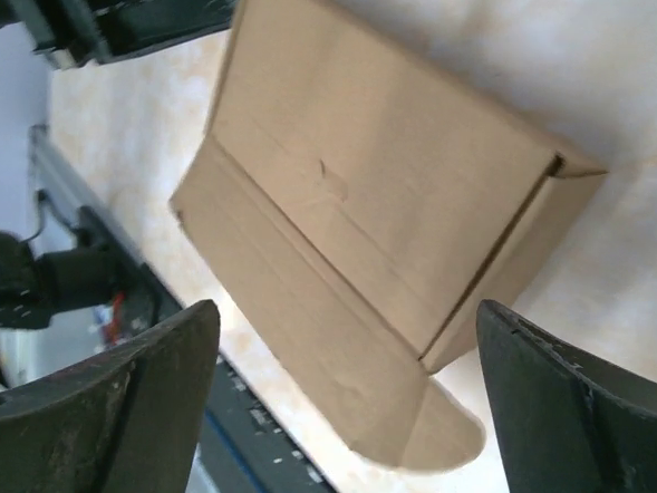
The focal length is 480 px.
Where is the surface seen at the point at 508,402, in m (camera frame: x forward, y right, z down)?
(0.115, 0.044, 0.038)

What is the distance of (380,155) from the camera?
185 millimetres

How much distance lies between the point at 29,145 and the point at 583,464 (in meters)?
0.806

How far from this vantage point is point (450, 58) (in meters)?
0.215

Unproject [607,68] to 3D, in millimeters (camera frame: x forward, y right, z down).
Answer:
(169, 103, -65)

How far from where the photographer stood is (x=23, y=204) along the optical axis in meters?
0.746

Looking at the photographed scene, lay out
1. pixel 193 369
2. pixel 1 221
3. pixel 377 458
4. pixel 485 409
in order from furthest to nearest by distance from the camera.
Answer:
pixel 1 221, pixel 485 409, pixel 377 458, pixel 193 369

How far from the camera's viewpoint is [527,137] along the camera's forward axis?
0.460 ft

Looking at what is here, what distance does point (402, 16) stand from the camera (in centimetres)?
23.0

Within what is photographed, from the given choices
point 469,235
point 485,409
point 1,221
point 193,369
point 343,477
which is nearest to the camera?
point 193,369

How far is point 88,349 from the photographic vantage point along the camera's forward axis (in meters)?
0.617

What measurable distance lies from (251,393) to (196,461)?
11.9 cm

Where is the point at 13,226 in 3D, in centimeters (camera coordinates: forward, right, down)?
(75.6, -47.3, -3.0)

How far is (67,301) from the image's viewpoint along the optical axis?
0.482 m

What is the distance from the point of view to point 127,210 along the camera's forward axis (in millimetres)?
501

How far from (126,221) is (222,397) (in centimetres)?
21.8

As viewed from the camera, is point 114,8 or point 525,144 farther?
point 114,8

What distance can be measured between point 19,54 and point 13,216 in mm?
241

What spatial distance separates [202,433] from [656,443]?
42.4cm

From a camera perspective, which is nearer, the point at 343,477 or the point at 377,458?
the point at 377,458

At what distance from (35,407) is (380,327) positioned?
13.8cm

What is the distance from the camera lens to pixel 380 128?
0.183 meters

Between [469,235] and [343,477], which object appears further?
[343,477]
